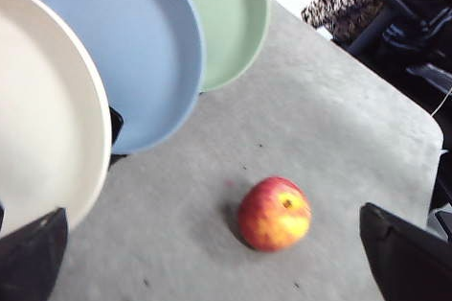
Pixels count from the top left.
[request] Side of the blue plate seen at (129, 11) with respect to the end effector: left or right?
[reply] left
[request] Distance between end-effector fingertips and the red-and-yellow apple seen at (275, 215)? (Unit: meters) Digits only.
[reply] 0.317
[request] From the wrist camera's point of view, how high or low is the blue plate seen at (129, 11) relative to the gripper's aim? (Unit: meters)
[reply] up: 0.032
